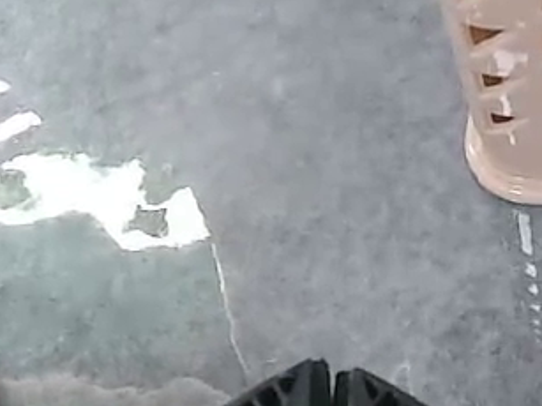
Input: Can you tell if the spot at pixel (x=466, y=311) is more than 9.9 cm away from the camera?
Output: yes
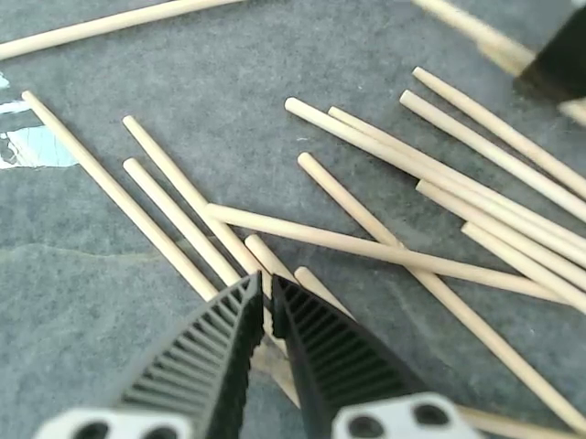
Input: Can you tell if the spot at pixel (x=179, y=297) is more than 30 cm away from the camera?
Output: no
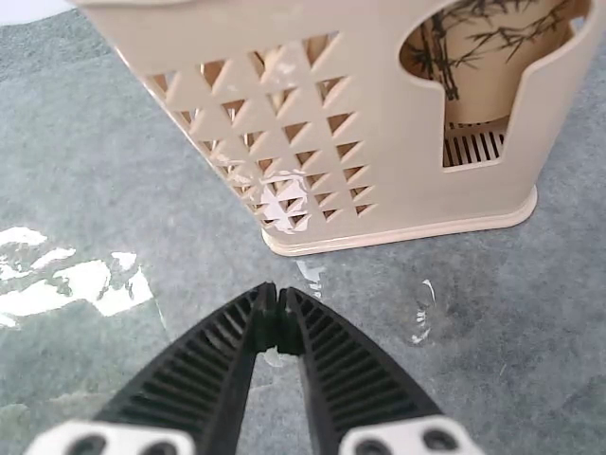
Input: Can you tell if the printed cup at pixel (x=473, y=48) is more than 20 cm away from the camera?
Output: no
